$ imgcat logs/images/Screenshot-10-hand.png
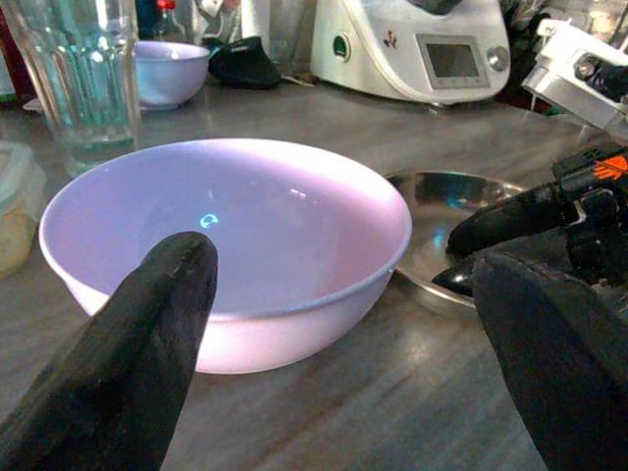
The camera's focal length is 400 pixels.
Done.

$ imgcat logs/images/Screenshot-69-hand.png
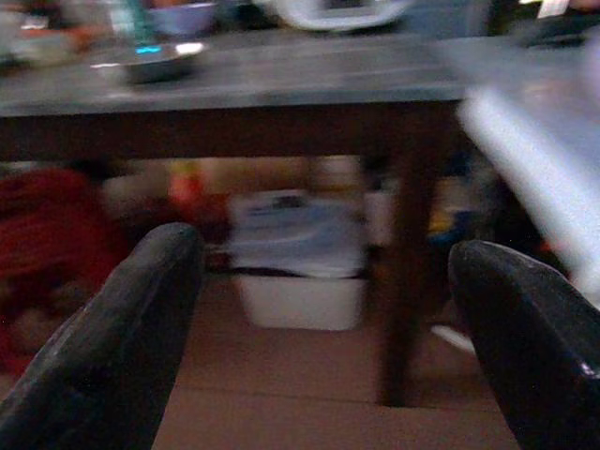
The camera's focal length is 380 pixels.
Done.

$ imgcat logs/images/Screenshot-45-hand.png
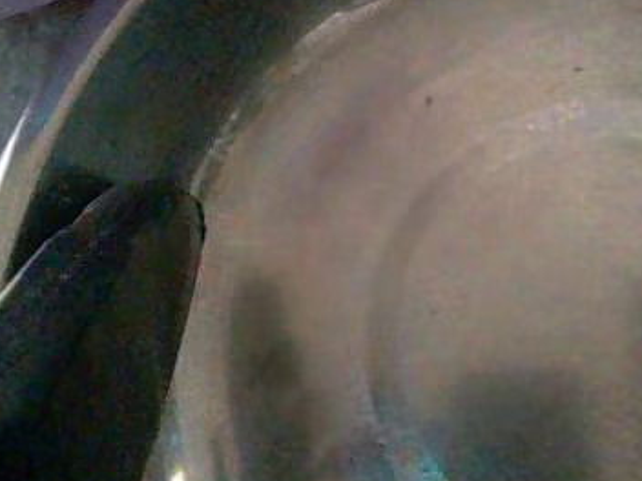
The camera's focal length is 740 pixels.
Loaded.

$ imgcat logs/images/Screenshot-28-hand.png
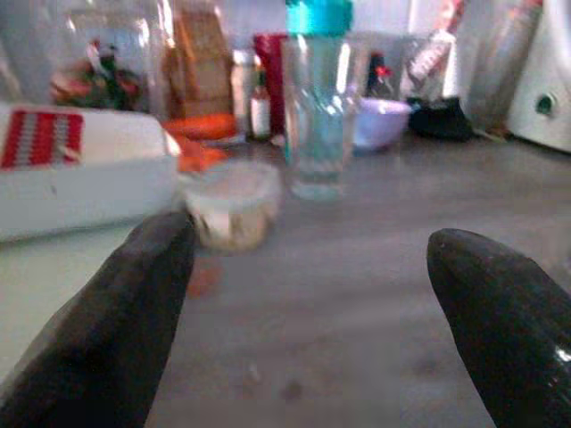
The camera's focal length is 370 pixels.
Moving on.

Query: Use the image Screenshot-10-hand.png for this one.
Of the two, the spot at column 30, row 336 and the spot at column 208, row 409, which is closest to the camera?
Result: the spot at column 208, row 409
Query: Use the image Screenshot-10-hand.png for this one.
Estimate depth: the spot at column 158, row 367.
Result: about 6.6cm
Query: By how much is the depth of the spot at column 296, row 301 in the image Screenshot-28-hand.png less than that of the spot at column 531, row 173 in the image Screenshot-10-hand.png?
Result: 16.1cm
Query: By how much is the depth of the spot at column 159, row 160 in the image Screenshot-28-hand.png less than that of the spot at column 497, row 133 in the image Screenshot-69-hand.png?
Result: 7.5cm
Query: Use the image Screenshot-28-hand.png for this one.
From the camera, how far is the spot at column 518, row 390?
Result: about 6.4cm
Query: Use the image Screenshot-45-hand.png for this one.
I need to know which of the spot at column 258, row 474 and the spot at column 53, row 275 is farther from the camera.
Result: the spot at column 258, row 474
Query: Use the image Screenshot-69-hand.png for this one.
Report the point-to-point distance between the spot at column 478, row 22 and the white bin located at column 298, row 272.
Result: about 73.0cm
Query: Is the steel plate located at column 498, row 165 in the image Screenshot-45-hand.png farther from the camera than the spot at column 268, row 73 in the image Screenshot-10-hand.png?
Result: no
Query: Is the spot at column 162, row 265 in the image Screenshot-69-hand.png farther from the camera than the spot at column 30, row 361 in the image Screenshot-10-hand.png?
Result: no
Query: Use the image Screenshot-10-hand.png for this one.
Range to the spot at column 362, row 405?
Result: about 15.2cm
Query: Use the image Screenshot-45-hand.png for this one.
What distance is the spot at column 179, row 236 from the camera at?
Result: about 9.3cm
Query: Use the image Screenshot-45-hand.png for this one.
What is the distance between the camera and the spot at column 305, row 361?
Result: about 10.7cm
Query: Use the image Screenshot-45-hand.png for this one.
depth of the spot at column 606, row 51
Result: about 10.5cm
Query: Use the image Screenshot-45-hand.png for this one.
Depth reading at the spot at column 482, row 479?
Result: about 9.9cm
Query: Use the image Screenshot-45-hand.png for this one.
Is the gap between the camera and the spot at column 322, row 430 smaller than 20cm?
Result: yes
